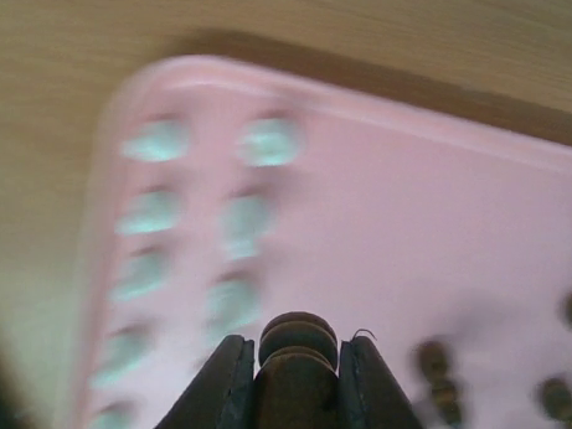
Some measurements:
How far from the camera would you say the pink tray seen at x=392, y=217 is? Report lengths in centimetres. Digits only.
Answer:
18.9
Can you measure the surface at x=113, y=227 to the pink tray seen at x=392, y=217? Report lengths in centimetres. Digits only.
Answer:
11.2
depth check: the surface at x=63, y=406 vs the surface at x=31, y=119, which is farther
Answer:
surface at x=63, y=406
Relative to the camera, is the surface at x=50, y=335 nearer than the surface at x=334, y=72? (yes/no)
Answer:
no
Estimate how far from the lens the surface at x=482, y=316 is. Report lengths in centimetres. Digits only.
Answer:
19.5
Need depth of the surface at x=35, y=153 from the camera. Report lengths in centimetres. Digits only.
Answer:
19.8
Please tell me the depth of the surface at x=113, y=227 as seen from the camera. Report lengths in centimetres. Digits only.
Answer:
19.9
